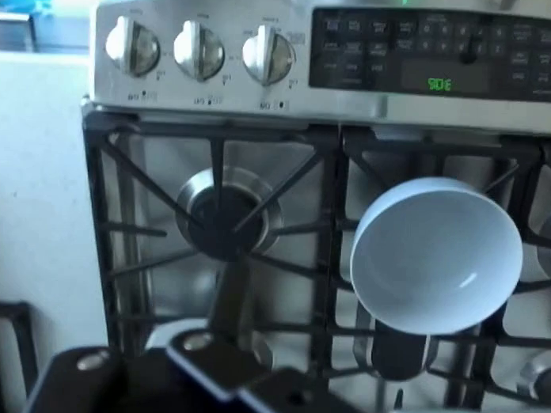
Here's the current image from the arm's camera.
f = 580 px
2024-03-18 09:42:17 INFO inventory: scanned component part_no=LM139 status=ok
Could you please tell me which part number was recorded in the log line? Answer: LM139
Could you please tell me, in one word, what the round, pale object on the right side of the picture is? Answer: Bowl
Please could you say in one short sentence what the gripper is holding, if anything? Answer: The gripper does not appear to be holding anything.
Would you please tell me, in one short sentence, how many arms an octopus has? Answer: An octopus has eight arms.
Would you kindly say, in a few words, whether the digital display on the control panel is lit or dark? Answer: Lit, with green characters
How wide does the pale blue bowl seen at (437, 259) measure, in millimetres? Answer: 169
